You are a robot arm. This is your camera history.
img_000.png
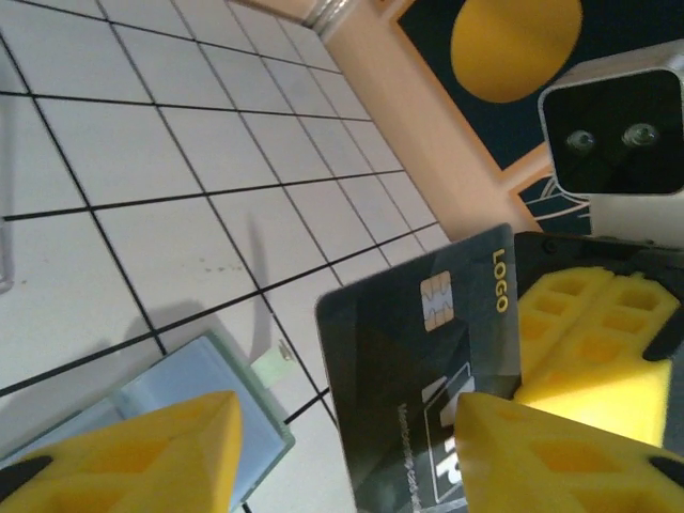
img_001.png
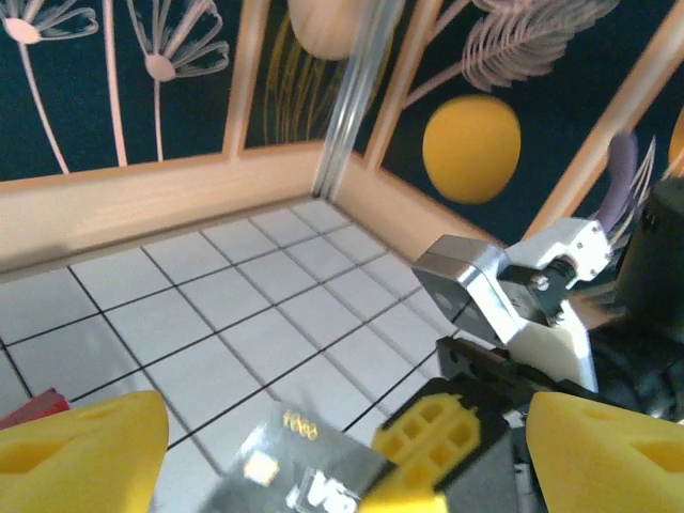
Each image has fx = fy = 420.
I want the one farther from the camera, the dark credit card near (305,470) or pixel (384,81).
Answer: pixel (384,81)
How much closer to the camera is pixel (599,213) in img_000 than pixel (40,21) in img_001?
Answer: 26.1 centimeters
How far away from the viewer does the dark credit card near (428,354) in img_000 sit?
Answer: around 8.6 centimeters
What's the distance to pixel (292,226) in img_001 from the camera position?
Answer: around 79.5 centimeters
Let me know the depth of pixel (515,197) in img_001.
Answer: around 70.4 centimeters
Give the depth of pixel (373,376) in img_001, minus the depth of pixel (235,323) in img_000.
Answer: 23.9 centimeters
